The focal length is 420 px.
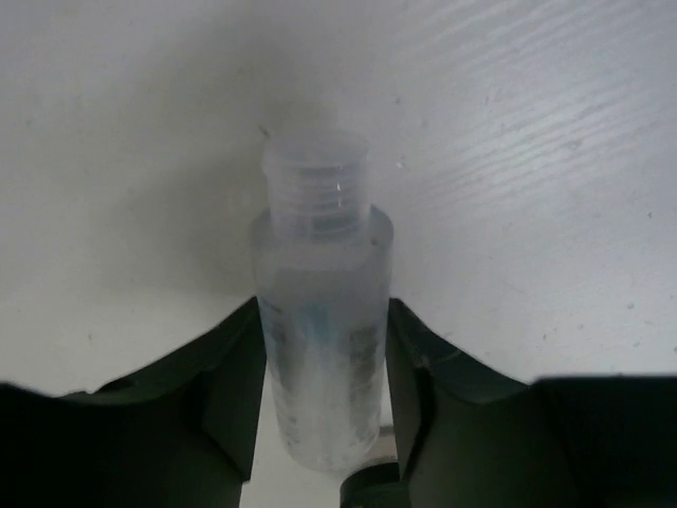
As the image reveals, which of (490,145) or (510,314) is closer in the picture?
(490,145)

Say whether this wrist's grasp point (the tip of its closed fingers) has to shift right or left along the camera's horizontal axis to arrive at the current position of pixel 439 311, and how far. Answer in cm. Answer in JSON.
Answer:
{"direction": "right", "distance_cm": 4.2}

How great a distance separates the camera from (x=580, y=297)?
14.9 centimetres

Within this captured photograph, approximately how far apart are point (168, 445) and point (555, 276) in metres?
0.13

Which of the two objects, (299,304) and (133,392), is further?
(299,304)

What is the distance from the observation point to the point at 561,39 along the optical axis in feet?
0.33

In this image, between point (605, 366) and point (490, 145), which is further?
point (605, 366)

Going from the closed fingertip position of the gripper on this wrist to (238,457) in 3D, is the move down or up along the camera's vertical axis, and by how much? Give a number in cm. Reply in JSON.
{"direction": "down", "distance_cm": 3.2}

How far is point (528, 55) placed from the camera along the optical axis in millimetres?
104

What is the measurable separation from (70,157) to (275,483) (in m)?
0.20

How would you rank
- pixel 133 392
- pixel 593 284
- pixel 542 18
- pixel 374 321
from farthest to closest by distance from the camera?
pixel 593 284, pixel 374 321, pixel 542 18, pixel 133 392

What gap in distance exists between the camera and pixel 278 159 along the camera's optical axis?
113mm

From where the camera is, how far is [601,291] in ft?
0.48

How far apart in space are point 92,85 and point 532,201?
13.2 centimetres

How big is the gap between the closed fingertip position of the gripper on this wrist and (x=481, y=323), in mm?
60

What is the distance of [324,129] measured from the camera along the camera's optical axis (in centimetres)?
11.7

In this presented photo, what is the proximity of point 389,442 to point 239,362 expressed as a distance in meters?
0.12

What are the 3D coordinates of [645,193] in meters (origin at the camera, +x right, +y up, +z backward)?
(0.092, 0.020, -0.124)

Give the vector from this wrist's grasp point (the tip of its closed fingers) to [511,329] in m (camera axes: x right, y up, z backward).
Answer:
(0.071, -0.011, -0.009)

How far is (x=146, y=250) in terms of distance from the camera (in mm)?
144

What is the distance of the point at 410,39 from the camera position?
103mm

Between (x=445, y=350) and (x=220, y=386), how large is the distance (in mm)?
50

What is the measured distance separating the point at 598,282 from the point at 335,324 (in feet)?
0.32

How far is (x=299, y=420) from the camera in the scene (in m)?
0.13

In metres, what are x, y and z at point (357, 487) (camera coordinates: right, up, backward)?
(0.007, -0.104, -0.188)

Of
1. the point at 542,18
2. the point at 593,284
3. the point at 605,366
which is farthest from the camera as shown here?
the point at 605,366

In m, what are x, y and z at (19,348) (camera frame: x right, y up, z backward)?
(-0.140, -0.038, -0.178)
